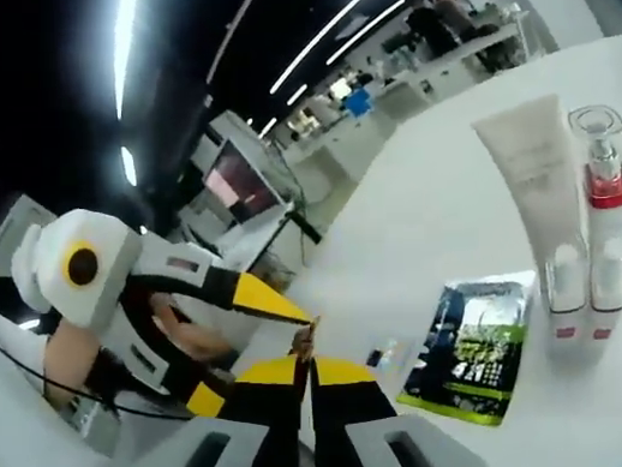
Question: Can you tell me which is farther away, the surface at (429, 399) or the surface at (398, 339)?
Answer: The surface at (398, 339)

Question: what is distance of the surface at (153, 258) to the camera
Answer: About 15.4 centimetres

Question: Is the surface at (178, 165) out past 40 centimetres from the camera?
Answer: Yes

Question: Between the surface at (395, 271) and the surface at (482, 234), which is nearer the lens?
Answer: The surface at (482, 234)

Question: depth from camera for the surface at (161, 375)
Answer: About 11.9 centimetres

